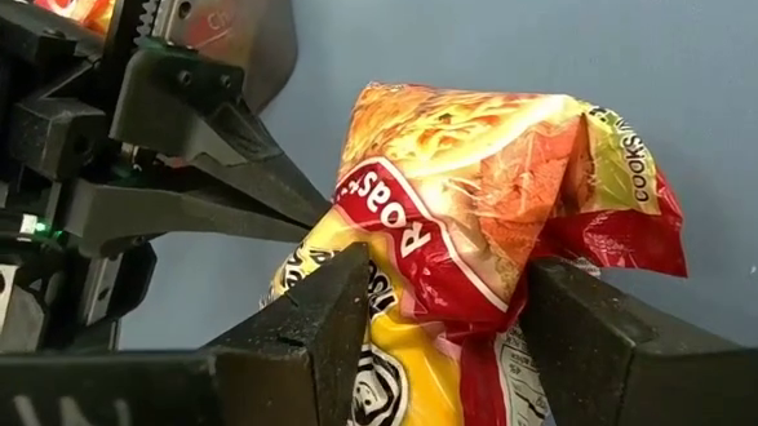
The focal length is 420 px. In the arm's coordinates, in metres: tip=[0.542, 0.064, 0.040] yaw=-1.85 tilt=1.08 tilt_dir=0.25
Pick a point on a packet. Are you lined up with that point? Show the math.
Packet: at (495, 180)
Going straight down, the gripper lands at: (450, 262)
Error right in the picture ≈ 0.023 m
Error up in the picture ≈ 0.009 m
Picture right, in the arm's axes = (cos(yaw), sin(yaw)) = (cos(-1.85), sin(-1.85)) = (-0.276, -0.961)
Picture up, in the arm's axes = (-sin(yaw), cos(yaw)) = (0.961, -0.276)
Move = error right × picture right + error up × picture up = 0.023 × (-0.276, -0.961) + 0.009 × (0.961, -0.276) = (0.002, -0.025) m
New position = tip + move = (0.542, 0.064) + (0.002, -0.025) = (0.544, 0.039) m
Length of the move = √(0.002² + (-0.025)²) = 0.025 m
Lined up (within 0.02 m)? 0.025 ≥ 0.02, so no
